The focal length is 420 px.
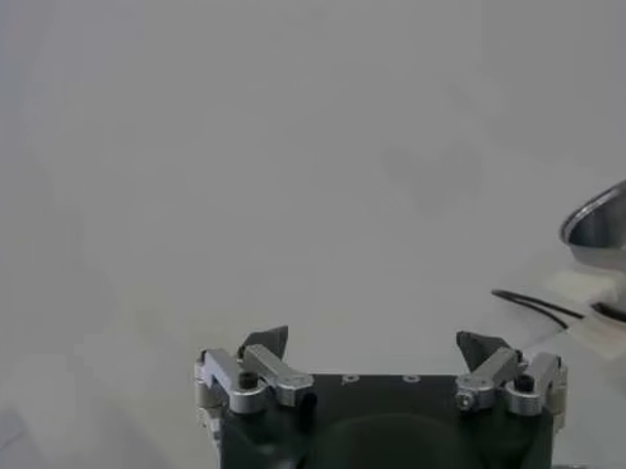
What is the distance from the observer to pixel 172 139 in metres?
0.650

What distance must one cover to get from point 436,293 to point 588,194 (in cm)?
29.9

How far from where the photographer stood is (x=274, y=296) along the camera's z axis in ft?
2.168

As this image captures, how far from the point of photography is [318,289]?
66.0 cm

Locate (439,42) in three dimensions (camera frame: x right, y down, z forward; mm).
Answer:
(195, -296, 631)

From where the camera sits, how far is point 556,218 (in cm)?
64.8

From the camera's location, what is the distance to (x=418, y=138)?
640mm

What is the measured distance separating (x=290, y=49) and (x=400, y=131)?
0.210 meters

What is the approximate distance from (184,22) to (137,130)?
0.177 meters

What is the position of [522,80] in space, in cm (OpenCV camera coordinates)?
(32.9, -24.2, 63.0)

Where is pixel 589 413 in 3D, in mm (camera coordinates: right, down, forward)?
(331, 214, 469)

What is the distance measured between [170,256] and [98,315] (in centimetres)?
14.1

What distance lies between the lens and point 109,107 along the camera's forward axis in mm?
649

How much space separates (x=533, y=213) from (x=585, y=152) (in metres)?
0.131

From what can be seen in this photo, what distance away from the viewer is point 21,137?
2.144ft

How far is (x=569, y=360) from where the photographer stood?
1.917ft

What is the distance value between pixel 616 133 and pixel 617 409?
43.4cm

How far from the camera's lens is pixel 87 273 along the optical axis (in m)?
0.660
